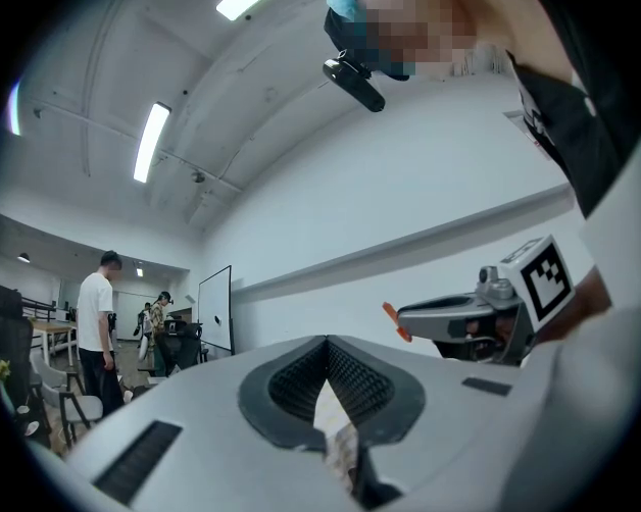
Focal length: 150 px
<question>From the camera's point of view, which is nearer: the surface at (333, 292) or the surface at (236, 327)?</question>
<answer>The surface at (333, 292)</answer>
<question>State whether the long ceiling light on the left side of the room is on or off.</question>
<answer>The ceiling light is on.</answer>
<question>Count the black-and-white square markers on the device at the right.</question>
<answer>One marker</answer>
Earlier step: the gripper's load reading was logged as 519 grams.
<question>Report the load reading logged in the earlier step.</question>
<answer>519 grams</answer>
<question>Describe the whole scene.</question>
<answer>A wide-angle view looks past a grey gripper with dark textured fingers into a white-walled room. A person leans in close at the upper right, near another handheld device with orange tips. Other people stand in the background on the left, among chairs and tables.</answer>
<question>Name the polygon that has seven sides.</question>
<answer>A heptagon</answer>
